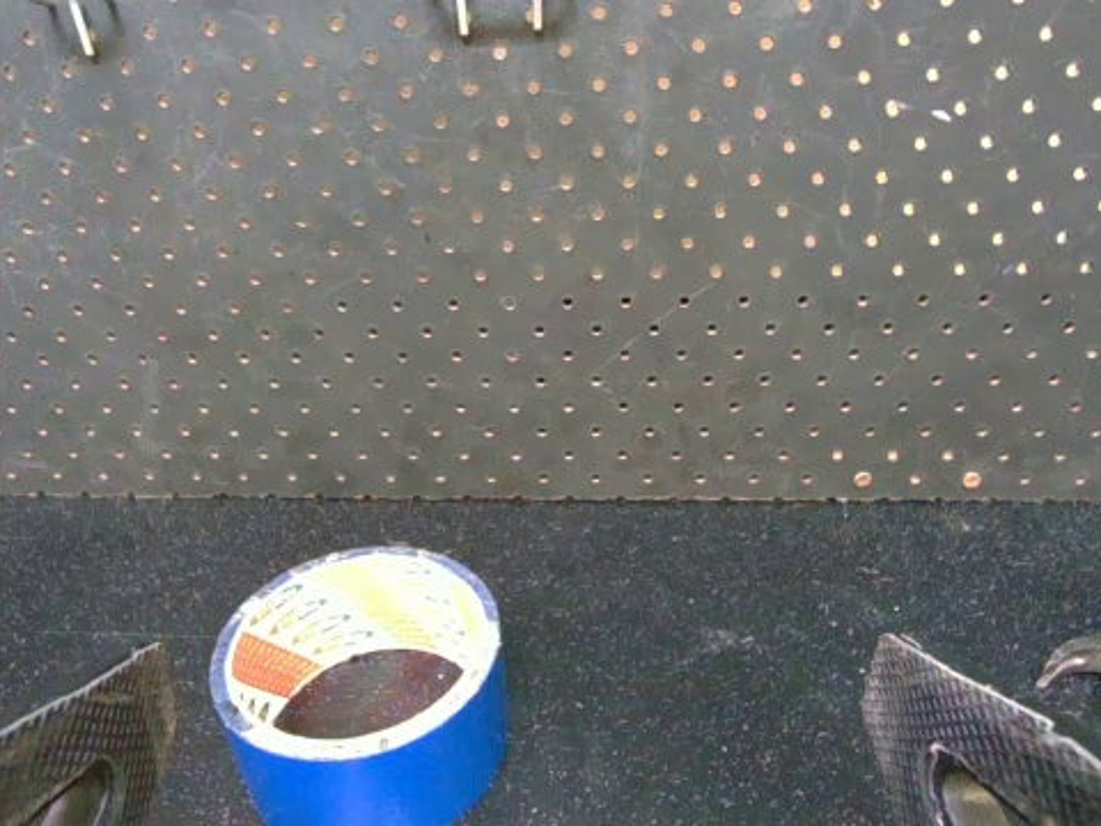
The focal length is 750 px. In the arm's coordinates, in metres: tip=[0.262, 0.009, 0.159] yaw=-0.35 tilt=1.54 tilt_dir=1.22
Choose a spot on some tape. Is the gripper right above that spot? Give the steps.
Tape: pixel (361, 684)
Spot straight below the gripper: below the picture
Error right in the picture ~ -0.069 m
Error up in the picture ~ 0.124 m
Picture right, in the arm's axes = (cos(yaw), sin(yaw)) = (cos(-0.35), sin(-0.35)) = (0.939, -0.343)
Picture up, in the arm's axes = (-sin(yaw), cos(yaw)) = (0.343, 0.939)
Move = error right * picture right + error up * picture up = -0.069 * (0.939, -0.343) + 0.124 * (0.343, 0.939) = (-0.022, 0.140) m
New position = tip + move = (0.262, 0.009) + (-0.022, 0.140) = (0.240, 0.149) m
Length of the move = sqrt((-0.022)**2 + 0.140**2) = 0.142 m
Lined up (within 0.02 m)? 0.142 >= 0.02, so no
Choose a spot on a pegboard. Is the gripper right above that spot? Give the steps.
Pegboard: pixel (592, 274)
Spot straight below the gripper: below the picture
Error right in the picture ~ 0.025 m
Error up in the picture ~ 0.243 m
Picture right, in the arm's axes = (cos(yaw), sin(yaw)) = (cos(-0.35), sin(-0.35)) = (0.939, -0.343)
Picture up, in the arm's axes = (-sin(yaw), cos(yaw)) = (0.343, 0.939)
Move = error right * picture right + error up * picture up = 0.025 * (0.939, -0.343) + 0.243 * (0.343, 0.939) = (0.107, 0.220) m
New position = tip + move = (0.262, 0.009) + (0.107, 0.220) = (0.369, 0.229) m
Length of the move = sqrt(0.107**2 + 0.220**2) = 0.245 m
Lined up (within 0.02 m)? 0.245 >= 0.02, so no
